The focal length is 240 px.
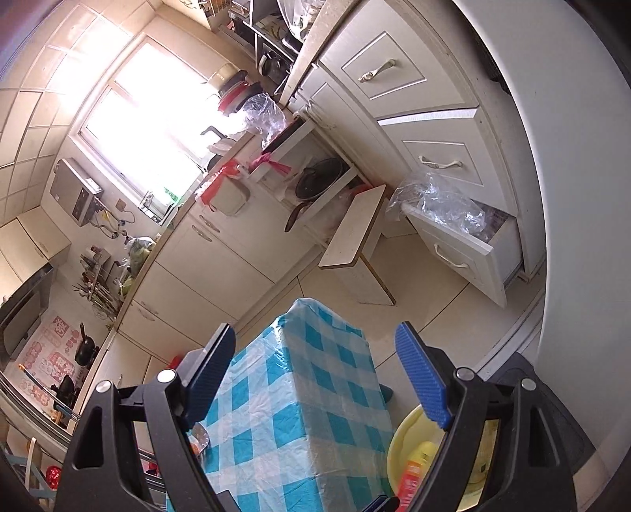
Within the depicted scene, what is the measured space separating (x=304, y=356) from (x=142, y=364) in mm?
1629

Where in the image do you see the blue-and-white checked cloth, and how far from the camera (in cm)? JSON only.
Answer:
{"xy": [300, 394], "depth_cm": 30.5}

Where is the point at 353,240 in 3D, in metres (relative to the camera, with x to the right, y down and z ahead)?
(0.122, -0.077, 0.777)

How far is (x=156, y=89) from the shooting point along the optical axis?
1164mm

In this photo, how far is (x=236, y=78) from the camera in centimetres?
108.7

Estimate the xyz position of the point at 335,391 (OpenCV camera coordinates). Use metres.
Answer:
(0.035, 0.229, 0.394)

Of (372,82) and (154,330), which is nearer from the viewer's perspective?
(372,82)

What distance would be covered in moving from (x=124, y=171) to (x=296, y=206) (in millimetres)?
1570

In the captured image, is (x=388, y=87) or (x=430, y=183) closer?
(x=388, y=87)

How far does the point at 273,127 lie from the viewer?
852mm

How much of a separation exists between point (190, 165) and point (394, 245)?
58.34 inches

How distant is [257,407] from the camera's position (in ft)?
1.094

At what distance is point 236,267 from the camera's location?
52.29 inches

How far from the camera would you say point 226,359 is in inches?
3.82

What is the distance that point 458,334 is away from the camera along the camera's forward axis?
58.1cm

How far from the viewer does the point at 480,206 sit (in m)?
0.423

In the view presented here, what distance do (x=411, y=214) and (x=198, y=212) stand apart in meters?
1.033

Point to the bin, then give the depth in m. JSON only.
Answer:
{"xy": [406, 431], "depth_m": 0.316}

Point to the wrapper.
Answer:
(414, 469)

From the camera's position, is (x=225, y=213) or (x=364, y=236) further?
(x=225, y=213)
